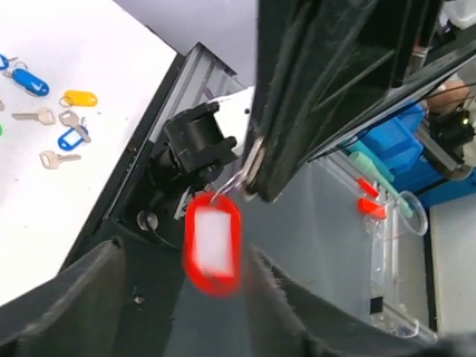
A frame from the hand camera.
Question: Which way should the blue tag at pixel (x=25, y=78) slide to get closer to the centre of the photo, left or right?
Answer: right

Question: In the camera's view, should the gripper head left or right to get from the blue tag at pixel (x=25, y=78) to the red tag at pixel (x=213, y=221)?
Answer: right

